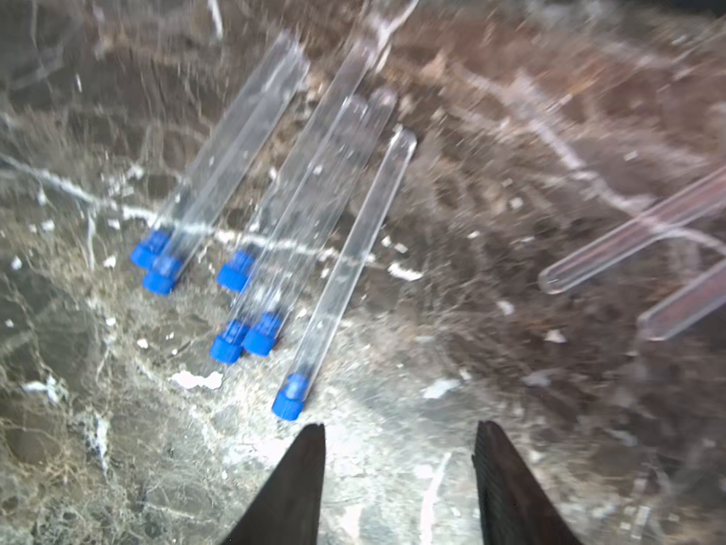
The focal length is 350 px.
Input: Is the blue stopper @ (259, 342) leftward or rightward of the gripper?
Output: left
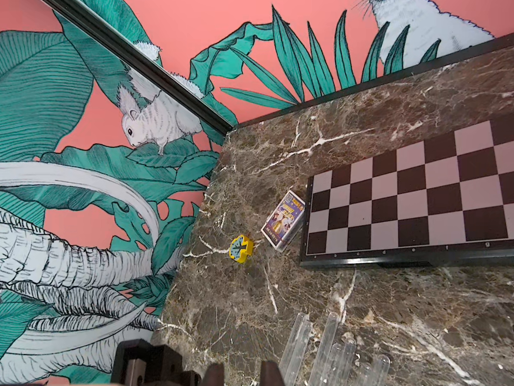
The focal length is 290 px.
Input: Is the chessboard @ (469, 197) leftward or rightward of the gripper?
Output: right
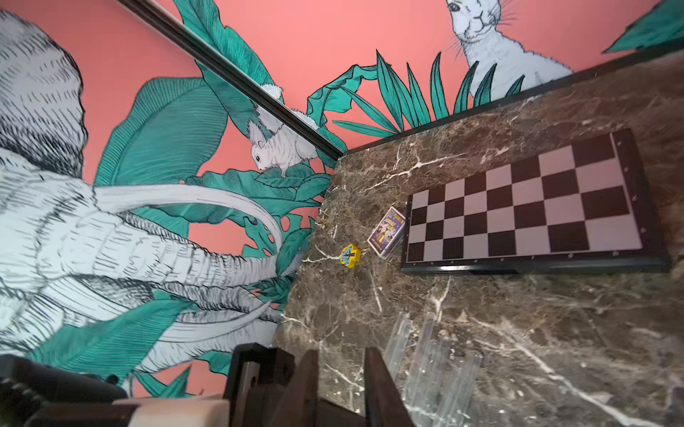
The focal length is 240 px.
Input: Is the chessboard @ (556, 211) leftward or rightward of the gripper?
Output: right
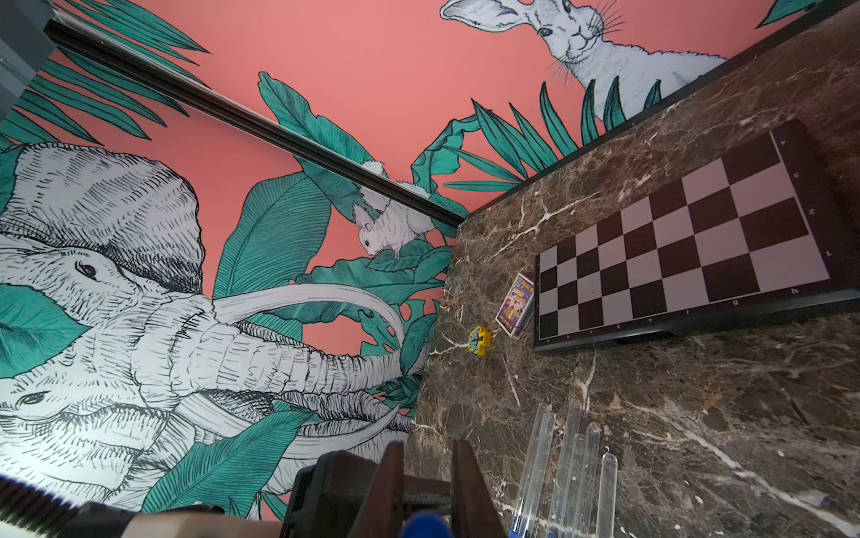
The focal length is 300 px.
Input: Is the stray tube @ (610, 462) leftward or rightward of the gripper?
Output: right
